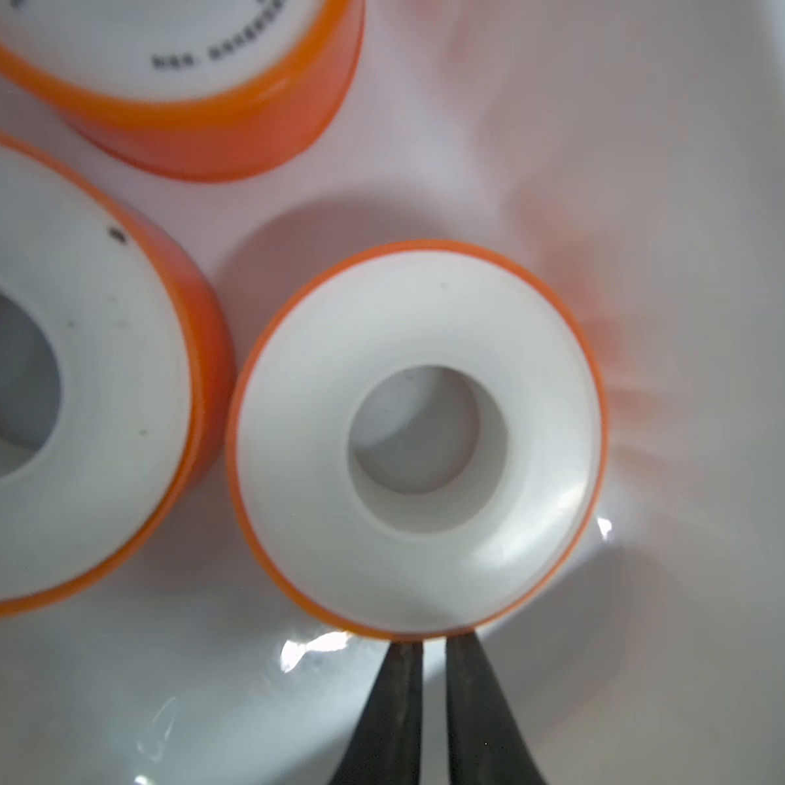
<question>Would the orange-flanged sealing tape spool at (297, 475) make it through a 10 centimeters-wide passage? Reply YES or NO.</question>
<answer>YES</answer>
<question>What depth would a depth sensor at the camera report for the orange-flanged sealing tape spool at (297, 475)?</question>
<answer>About 7.5 centimeters from the camera.</answer>
